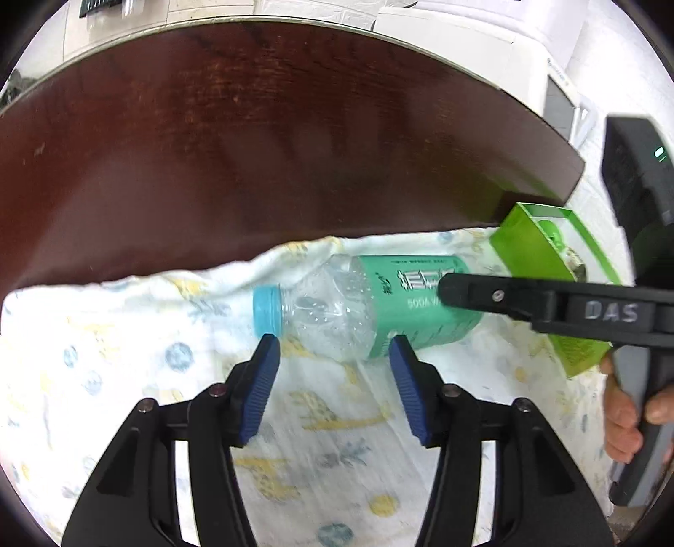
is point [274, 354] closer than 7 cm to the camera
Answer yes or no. no
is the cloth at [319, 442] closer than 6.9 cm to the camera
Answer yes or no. no
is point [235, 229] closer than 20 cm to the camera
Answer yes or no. yes
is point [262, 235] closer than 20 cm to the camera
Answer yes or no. yes
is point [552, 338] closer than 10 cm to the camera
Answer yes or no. no
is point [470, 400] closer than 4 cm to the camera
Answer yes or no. no
